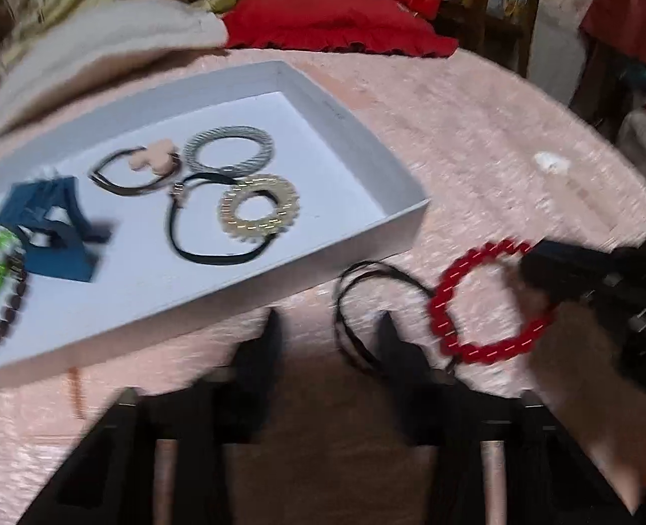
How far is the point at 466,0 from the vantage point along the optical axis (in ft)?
2.311

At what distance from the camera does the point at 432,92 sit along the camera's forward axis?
0.283 m

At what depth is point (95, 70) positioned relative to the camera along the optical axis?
24.5cm

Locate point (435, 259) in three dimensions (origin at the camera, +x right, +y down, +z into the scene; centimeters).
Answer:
(5.7, -0.1, 15.0)

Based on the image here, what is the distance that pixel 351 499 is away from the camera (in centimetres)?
8.7

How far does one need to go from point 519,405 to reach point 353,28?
0.461 m

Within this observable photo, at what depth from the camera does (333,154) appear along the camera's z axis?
19.8cm

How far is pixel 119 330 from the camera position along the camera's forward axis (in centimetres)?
9.4

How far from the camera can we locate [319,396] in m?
0.111

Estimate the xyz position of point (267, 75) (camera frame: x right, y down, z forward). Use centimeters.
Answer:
(-5.1, -16.7, 23.8)

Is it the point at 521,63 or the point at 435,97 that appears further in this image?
the point at 521,63

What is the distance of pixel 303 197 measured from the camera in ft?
0.562

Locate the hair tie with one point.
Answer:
(372, 299)

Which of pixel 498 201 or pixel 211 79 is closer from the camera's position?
pixel 498 201

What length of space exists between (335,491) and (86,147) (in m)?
0.299

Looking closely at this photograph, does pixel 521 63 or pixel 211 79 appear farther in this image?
pixel 521 63

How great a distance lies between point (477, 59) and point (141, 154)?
0.512 m

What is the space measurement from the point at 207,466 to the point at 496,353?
0.121m
